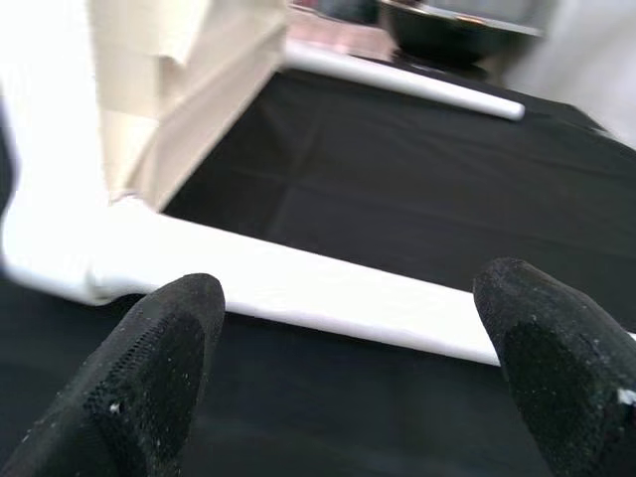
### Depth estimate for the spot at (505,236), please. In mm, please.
Around 335 mm.

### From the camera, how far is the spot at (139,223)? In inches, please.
Around 6.9 in.

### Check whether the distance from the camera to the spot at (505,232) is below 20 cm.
No.

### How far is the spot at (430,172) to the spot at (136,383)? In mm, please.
Around 372 mm.

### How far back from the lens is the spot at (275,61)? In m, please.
Around 0.487 m.

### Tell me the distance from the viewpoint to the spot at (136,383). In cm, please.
Around 6.2 cm.

